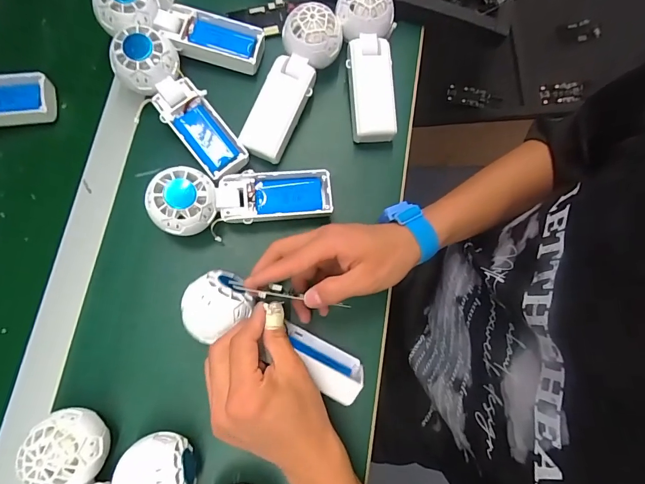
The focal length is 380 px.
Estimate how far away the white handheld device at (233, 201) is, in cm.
37.6
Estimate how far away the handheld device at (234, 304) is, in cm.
34.5
